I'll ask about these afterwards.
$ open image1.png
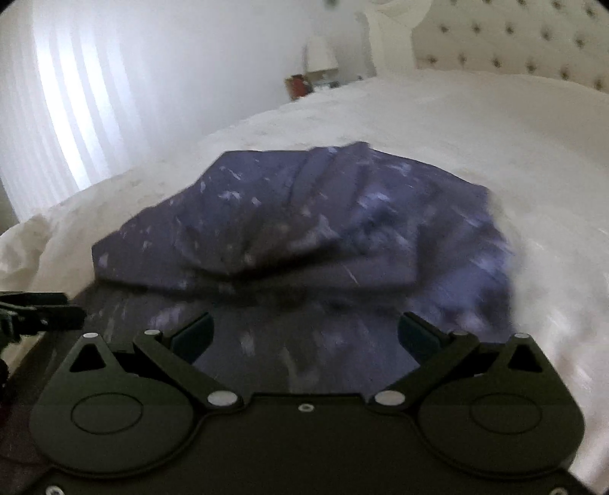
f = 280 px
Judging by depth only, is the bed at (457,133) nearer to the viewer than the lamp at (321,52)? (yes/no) yes
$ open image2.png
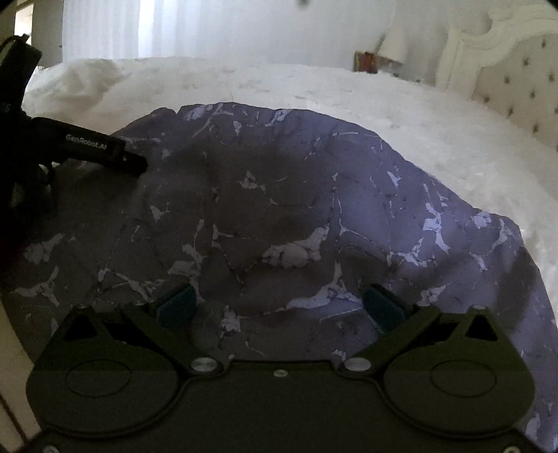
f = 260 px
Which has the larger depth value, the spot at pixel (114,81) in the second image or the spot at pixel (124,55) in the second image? It's the spot at pixel (124,55) in the second image.
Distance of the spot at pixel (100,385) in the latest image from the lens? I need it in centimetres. It's 4.1 cm away.
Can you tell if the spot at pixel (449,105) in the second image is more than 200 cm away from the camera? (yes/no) no
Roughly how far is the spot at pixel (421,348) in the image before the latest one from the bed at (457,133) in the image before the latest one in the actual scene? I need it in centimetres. It comes to 50.2 cm.
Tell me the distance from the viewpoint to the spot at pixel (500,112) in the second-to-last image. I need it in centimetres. About 49.7 cm.
